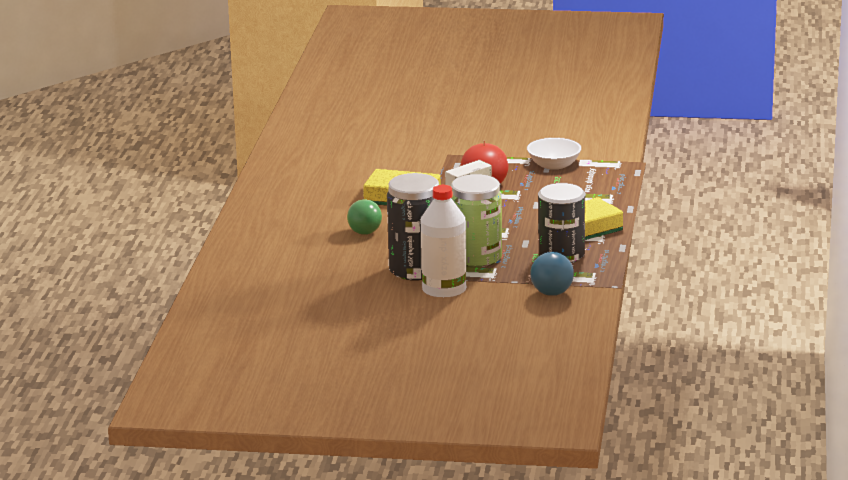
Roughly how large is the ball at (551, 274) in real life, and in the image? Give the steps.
Real size ≈ 6.4 cm
Endpoints: (537, 289), (566, 259)
Size in pixels = √((566 − 537)² + (289 − 259)²) = 42 px
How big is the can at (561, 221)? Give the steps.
Real size ≈ 11.1 cm
Endpoints: (561, 183), (561, 253)
Size in pixels = 253 − 183 = 70 px
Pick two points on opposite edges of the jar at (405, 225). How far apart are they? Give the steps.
Real size ≈ 16.4 cm
Endpoints: (397, 276), (415, 173)
Size in pixels = √((415 − 397)² + (276 − 173)²) = 105 px
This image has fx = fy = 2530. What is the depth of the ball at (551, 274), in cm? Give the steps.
Depth = focal length × real size / size in pixels = 2530 × 6.4 / 42 = 385.5 cm
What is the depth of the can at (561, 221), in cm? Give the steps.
Depth = focal length × real size / size in pixels = 2530 × 11.1 / 70 = 401.2 cm
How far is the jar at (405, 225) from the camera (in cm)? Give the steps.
Depth = focal length × real size / size in pixels = 2530 × 16.4 / 105 = 395.2 cm
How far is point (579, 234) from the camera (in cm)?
398.0
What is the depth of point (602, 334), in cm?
376.4
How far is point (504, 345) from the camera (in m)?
3.738
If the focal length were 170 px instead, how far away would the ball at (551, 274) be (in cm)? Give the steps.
Depth = focal length × real size / size in pixels = 170 × 6.4 / 42 = 25.9 cm
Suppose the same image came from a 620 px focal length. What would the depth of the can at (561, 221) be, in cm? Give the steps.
Depth = focal length × real size / size in pixels = 620 × 11.1 / 70 = 98.3 cm
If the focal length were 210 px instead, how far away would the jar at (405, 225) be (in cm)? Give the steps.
Depth = focal length × real size / size in pixels = 210 × 16.4 / 105 = 32.8 cm
